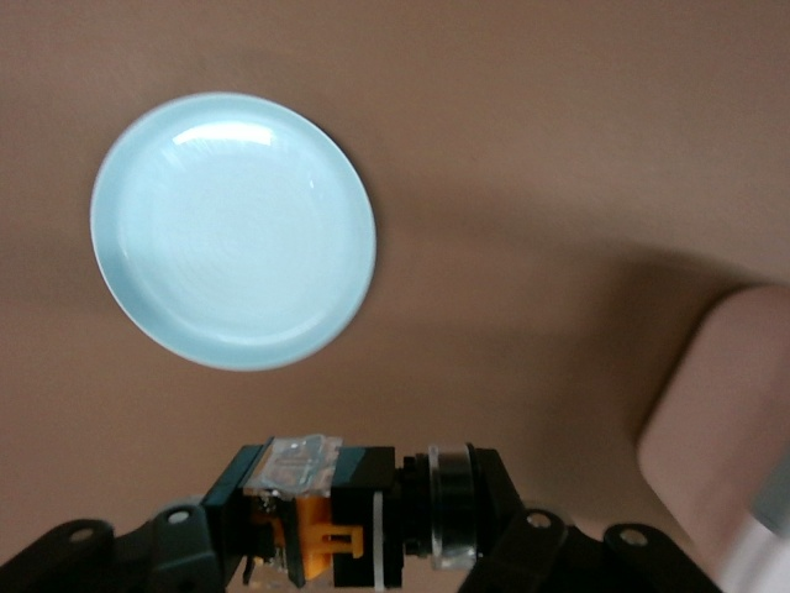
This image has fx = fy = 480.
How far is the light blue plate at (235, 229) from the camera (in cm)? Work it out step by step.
Physical size ≈ 18.6 cm
Opposite edges: (91, 232), (374, 232)
Size in pixels = 374 − 91 = 283 px
Depth = focal length × physical size / size in pixels = 480 × 18.6 / 283 = 31.5 cm
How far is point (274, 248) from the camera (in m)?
0.338
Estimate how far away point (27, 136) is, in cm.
30.6
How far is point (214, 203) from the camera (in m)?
0.325
